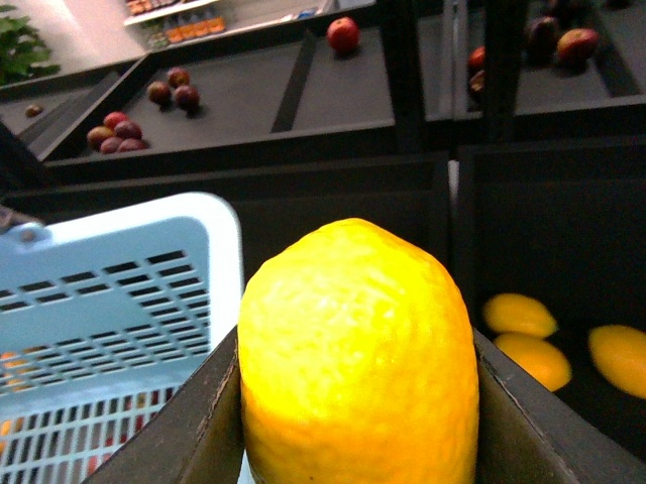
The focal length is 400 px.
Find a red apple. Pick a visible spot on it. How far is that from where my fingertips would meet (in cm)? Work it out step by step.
Where the fingertips would meet: pixel (354, 337), depth ≈ 10.0 cm
Red apple: pixel (344, 32), depth ≈ 114.9 cm
Forward = object depth - fingertip depth = 114.9 - 10.0 = 104.9 cm
Right of the fingertips ≈ 5.3 cm
Down from the fingertips ≈ -63.9 cm
Straight-line distance = √(forward² + right² + down²) = √(104.9² + 5.3² + (-63.9)²) = 122.9 cm
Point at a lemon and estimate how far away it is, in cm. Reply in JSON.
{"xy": [358, 353], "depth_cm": 6.8}
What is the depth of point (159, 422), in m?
0.065
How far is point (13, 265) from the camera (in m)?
0.243
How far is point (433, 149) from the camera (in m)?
0.783
